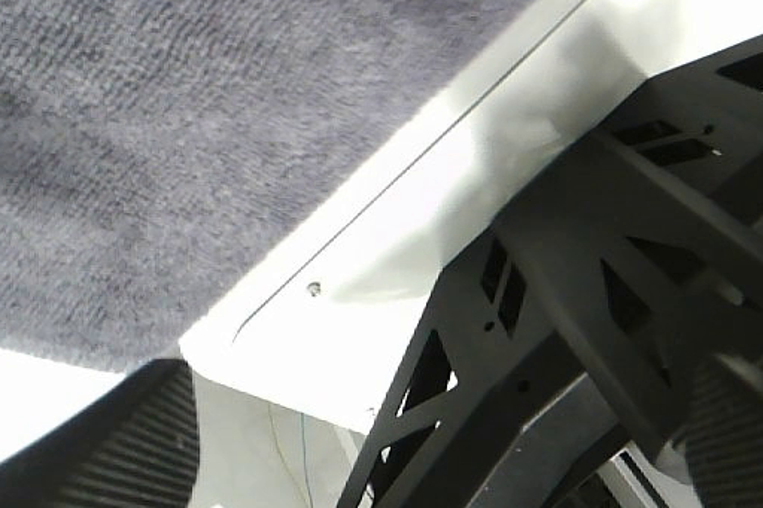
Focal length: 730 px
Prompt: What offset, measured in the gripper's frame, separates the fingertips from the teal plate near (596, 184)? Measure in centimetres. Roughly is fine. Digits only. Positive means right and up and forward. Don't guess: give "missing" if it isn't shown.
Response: missing

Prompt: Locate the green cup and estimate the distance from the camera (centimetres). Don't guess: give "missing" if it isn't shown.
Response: missing

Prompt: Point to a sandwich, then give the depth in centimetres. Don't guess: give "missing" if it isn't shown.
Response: missing

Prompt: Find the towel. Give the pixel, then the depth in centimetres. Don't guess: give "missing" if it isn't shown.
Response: (195, 85), 14 cm

